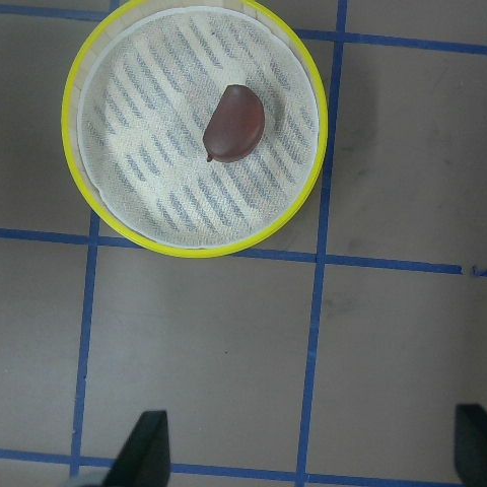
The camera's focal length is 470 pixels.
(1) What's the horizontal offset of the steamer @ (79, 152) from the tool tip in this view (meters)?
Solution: Close to 0.180 m to the left.
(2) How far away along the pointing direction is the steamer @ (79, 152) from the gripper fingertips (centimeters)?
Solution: Around 25.7 cm forward.
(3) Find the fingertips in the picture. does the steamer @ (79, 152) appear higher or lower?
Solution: In the picture, the steamer @ (79, 152) appears higher than the fingertips.
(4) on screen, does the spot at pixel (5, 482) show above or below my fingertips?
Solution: In the photo, the spot at pixel (5, 482) is below the fingertips.
